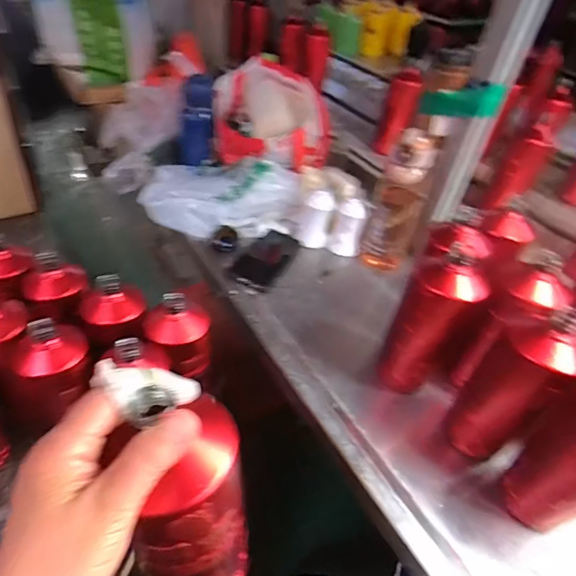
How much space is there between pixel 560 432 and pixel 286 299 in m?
0.41

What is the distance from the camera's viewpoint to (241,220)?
2.754 ft

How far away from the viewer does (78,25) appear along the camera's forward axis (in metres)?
1.16

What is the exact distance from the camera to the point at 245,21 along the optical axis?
1.63m

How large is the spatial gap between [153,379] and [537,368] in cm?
38.4

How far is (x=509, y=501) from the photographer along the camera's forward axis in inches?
19.91

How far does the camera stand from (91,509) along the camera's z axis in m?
0.19

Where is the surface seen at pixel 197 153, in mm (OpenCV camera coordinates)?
(-198, -290, 949)

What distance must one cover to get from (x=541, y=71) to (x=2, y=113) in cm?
204.0

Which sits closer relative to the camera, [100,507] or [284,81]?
[100,507]

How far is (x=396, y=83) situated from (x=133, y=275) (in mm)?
1427

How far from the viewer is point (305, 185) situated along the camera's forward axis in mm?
877

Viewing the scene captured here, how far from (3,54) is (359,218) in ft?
7.74

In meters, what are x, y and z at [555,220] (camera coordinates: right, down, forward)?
(0.565, -0.143, 0.989)

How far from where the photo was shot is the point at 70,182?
7.933 feet

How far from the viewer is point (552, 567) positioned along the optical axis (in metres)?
0.48

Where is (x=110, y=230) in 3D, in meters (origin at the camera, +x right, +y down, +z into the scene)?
(-0.838, -0.269, 2.018)

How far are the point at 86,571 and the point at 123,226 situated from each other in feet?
6.40

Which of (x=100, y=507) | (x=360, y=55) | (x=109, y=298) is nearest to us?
(x=100, y=507)

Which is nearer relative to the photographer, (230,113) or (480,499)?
(480,499)

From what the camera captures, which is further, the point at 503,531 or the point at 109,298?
the point at 109,298

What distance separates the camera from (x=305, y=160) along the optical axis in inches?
35.16

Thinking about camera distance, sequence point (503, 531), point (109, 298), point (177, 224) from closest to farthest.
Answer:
point (503, 531) < point (109, 298) < point (177, 224)
